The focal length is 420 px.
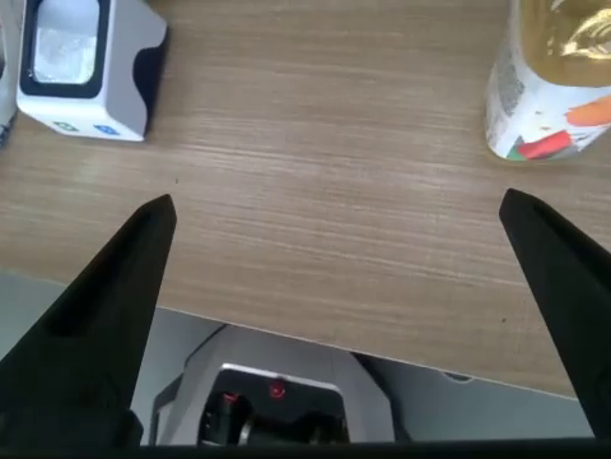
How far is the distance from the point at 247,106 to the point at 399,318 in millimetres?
198

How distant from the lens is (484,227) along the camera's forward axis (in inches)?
10.77

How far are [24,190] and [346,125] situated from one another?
11.66 inches

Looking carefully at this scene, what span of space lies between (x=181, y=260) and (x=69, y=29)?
0.20m

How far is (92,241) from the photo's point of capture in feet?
1.13

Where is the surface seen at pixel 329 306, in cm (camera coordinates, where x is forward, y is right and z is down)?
(29.1, 1.7, 5.4)

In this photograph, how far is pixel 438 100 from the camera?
11.56 inches

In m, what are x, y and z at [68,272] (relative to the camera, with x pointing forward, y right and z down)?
(0.346, -0.200, 0.036)

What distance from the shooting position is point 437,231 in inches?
11.03

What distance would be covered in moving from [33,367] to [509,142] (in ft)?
0.84

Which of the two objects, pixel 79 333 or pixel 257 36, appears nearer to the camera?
pixel 79 333

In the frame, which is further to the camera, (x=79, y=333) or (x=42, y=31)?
(x=42, y=31)

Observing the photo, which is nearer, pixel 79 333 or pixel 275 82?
pixel 79 333

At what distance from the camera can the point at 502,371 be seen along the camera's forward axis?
0.26m

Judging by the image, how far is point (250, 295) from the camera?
0.30 m

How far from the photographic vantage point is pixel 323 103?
0.32 m

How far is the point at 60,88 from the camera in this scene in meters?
0.30

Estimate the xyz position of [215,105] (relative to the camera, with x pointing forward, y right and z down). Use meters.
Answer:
(0.338, -0.073, -0.102)

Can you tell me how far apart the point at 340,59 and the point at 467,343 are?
22.4 centimetres

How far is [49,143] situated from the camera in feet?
1.22

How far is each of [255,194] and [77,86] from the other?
15.4 cm
